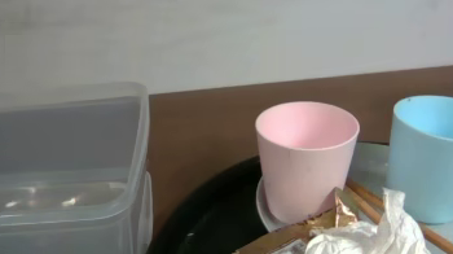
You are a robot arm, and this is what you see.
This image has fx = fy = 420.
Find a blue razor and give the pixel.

There isn't a blue razor in this view.

